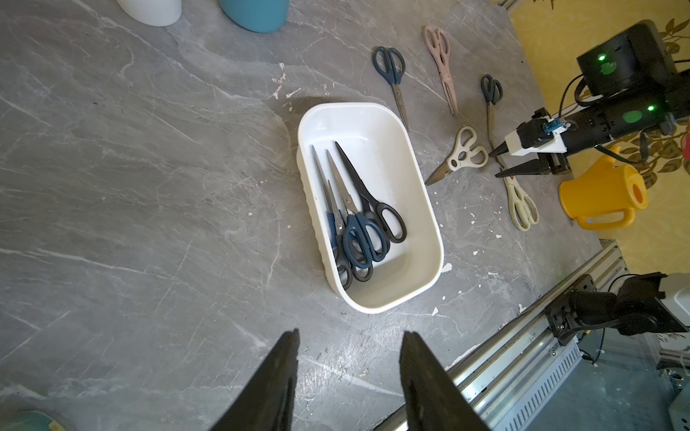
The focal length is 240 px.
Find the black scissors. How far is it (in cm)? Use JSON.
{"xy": [377, 207], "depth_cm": 36.2}
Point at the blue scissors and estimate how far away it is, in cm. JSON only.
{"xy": [391, 74], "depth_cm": 44.5}
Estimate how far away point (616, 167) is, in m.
0.526
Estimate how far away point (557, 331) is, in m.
0.463
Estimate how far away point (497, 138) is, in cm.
55.1
